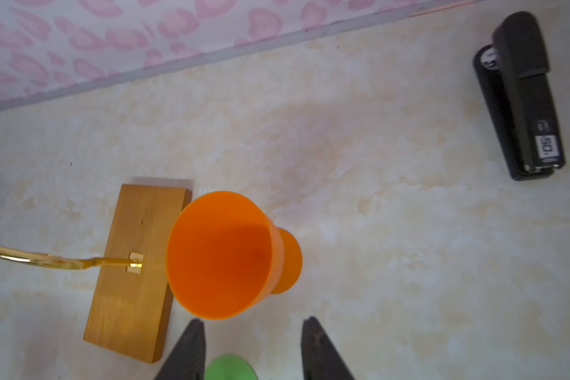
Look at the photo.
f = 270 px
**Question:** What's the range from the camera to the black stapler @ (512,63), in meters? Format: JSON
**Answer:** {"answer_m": 0.266}

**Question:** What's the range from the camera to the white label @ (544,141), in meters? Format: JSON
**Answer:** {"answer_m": 0.253}

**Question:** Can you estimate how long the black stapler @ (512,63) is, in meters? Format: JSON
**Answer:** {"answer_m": 0.149}

